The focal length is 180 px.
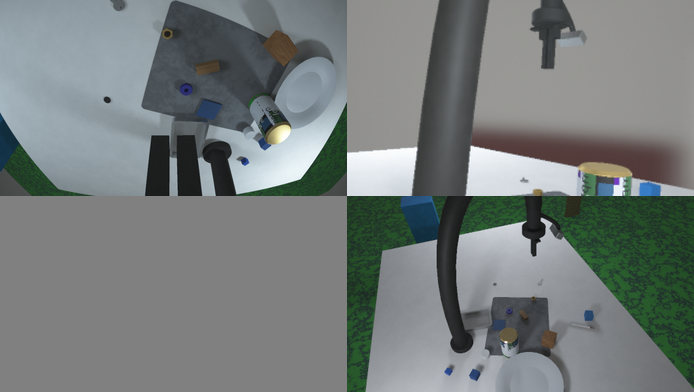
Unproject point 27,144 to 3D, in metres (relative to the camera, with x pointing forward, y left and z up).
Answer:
(0.543, 0.619, -0.198)

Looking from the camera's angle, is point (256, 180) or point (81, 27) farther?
point (256, 180)

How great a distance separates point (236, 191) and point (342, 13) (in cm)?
80.0

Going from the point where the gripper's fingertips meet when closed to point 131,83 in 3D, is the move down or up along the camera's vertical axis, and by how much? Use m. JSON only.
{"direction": "up", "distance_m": 0.060}

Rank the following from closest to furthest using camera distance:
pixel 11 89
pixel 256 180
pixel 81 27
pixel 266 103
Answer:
pixel 81 27 → pixel 266 103 → pixel 11 89 → pixel 256 180

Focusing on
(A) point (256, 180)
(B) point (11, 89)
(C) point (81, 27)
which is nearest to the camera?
(C) point (81, 27)

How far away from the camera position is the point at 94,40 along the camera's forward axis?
1.101 ft

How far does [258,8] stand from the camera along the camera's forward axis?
0.30 meters

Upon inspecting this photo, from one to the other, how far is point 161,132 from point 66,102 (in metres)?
0.28

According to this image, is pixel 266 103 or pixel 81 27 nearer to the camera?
pixel 81 27

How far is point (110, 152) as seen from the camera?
53.1 cm

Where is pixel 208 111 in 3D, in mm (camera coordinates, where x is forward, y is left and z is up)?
(431, -87, -34)

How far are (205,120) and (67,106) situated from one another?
38.0cm

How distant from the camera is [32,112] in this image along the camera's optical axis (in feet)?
1.46

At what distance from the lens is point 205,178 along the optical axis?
24.14 inches

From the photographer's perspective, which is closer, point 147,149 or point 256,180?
point 147,149

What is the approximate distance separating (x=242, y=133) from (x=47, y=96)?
0.58 meters

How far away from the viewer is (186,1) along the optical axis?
29.7cm

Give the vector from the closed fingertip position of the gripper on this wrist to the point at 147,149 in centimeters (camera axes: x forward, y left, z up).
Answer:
(41.4, 7.8, -13.1)

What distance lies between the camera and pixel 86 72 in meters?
0.38

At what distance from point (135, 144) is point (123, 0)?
0.39 m

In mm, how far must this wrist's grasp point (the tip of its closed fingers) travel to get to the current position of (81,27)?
341

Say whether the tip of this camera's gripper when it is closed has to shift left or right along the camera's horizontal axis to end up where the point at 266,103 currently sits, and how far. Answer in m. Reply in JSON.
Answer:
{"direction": "right", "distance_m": 0.214}

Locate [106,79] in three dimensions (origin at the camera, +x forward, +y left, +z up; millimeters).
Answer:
(387, 158, 43)

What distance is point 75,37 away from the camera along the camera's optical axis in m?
0.33

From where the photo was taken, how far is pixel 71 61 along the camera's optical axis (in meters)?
0.36

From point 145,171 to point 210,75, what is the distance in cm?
41.4
